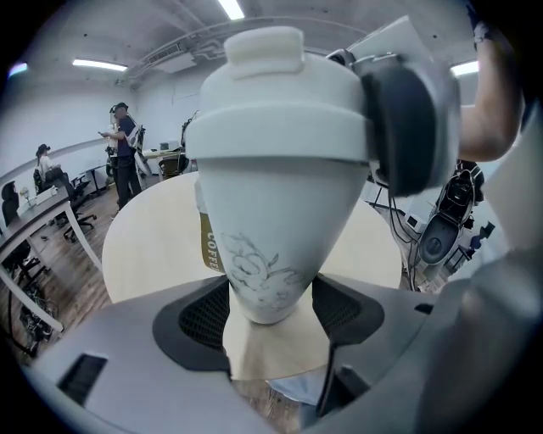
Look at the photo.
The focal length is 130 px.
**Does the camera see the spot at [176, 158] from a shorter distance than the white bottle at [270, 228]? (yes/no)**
no

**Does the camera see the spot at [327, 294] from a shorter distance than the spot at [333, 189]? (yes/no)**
no

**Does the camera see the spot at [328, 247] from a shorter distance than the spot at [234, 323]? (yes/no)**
yes

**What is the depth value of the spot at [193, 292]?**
0.054 meters

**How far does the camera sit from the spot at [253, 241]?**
0.045 meters

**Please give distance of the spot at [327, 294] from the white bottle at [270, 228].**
0.062 meters

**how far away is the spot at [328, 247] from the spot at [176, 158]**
2.964 meters

